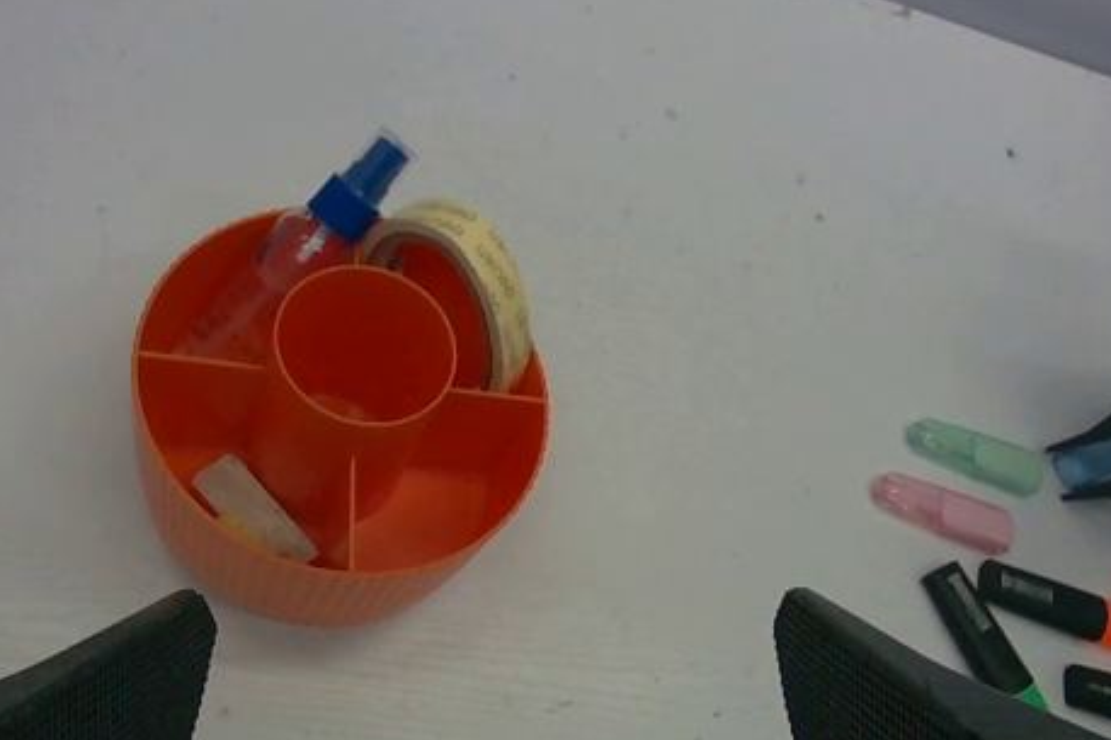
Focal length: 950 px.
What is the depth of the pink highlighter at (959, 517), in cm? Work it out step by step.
Real size ≈ 8.6 cm
Opposite edges: (872, 483), (1012, 538)
Apparent size = √((1012 - 872)² + (538 - 483)²) = 150 px
Distance = focal length × real size / apparent size = 950 × 8.6 / 150 = 54.5 cm
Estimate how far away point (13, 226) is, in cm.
41.4
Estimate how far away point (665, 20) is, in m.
0.586
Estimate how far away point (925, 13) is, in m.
0.674
